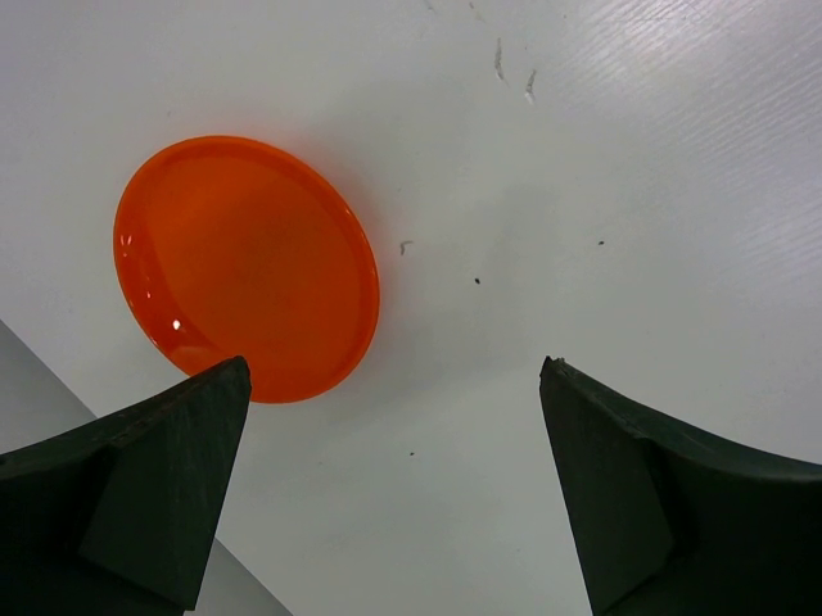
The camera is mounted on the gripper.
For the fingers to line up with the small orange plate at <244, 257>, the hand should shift 8 cm to the left.
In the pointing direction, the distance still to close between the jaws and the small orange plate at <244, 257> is 11 cm.
